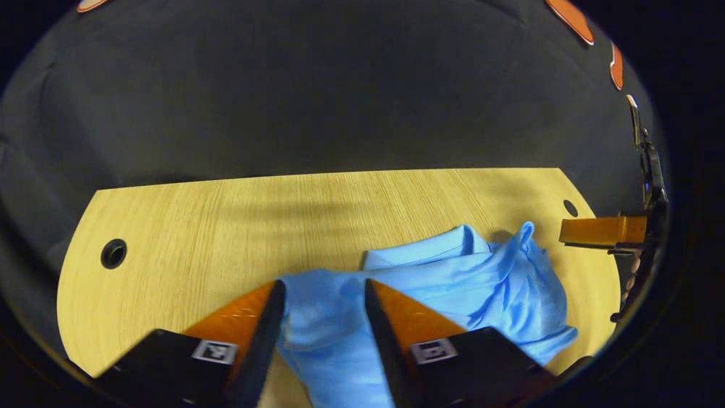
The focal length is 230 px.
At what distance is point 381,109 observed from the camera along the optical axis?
251 mm

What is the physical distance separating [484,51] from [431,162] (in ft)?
0.698

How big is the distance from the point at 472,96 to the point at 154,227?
0.477 m

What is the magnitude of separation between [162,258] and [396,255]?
0.907 feet

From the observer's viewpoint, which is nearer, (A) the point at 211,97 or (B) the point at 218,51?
(B) the point at 218,51

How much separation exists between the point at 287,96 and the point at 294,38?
0.246ft

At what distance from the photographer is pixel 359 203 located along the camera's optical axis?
0.303m

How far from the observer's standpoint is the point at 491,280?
0.735 feet

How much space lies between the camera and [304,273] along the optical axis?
21.5 cm

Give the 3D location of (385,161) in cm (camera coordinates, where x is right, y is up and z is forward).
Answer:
(3.5, 6.9, 33.2)

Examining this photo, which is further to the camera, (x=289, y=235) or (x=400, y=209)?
(x=400, y=209)

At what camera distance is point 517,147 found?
369 millimetres

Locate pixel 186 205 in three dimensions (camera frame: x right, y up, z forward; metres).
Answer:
(-0.245, -0.004, 0.254)

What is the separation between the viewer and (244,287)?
0.643 ft

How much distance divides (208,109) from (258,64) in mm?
84

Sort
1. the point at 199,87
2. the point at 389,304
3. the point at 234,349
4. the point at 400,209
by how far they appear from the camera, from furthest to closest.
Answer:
the point at 400,209 → the point at 199,87 → the point at 389,304 → the point at 234,349

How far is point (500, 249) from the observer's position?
25.2 cm

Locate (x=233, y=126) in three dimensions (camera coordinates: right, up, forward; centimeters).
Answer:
(-14.7, 10.3, 22.3)

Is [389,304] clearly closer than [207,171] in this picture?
Yes

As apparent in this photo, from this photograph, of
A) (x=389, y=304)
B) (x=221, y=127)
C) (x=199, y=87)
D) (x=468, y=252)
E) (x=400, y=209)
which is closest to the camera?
(x=389, y=304)

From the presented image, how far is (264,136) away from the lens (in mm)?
248

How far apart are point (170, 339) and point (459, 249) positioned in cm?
28.2

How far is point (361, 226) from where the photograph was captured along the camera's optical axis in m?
0.277
